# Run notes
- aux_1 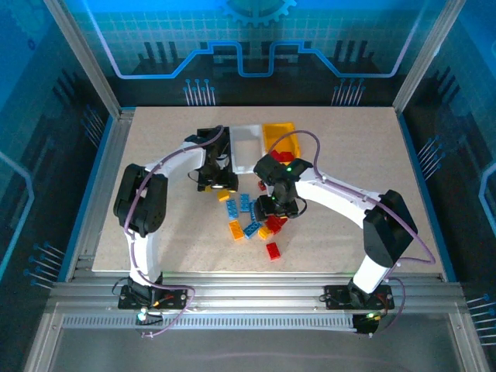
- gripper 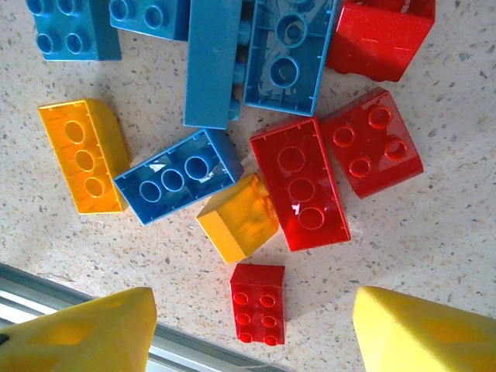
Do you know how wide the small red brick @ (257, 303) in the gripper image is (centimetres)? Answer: 3.1
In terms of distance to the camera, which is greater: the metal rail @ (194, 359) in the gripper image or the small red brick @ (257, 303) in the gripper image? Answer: metal rail
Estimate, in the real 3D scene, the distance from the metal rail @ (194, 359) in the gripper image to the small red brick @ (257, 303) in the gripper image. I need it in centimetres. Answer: 11.3
